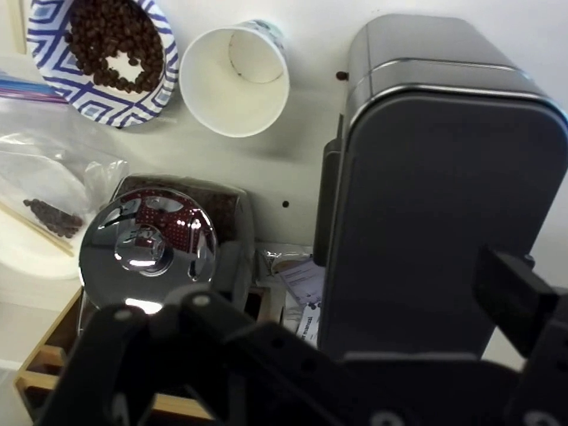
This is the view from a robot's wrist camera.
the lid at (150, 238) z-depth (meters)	0.39
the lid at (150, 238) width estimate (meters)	0.12
